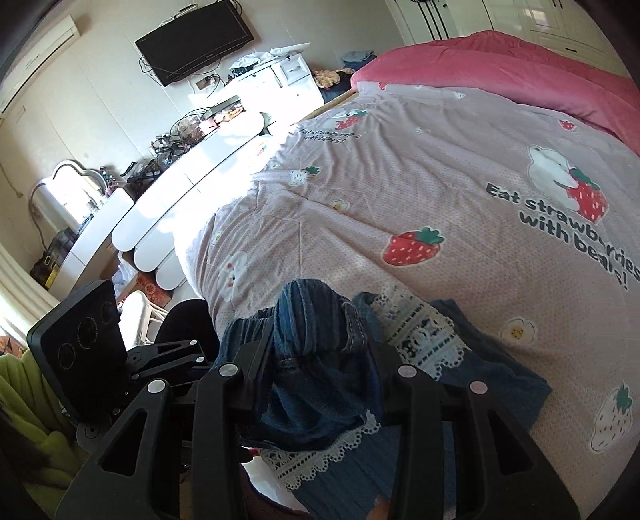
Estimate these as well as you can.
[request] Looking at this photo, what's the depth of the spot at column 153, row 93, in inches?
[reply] The depth is 43.4 in.
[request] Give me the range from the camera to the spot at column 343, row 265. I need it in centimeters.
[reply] 29.6 cm, roughly.
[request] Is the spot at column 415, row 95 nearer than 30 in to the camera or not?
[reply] Yes.
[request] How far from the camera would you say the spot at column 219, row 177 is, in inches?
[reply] 52.6 in, roughly.
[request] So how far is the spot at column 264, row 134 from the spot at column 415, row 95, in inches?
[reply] Around 45.5 in, point to point.
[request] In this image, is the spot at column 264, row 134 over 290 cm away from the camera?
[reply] No.
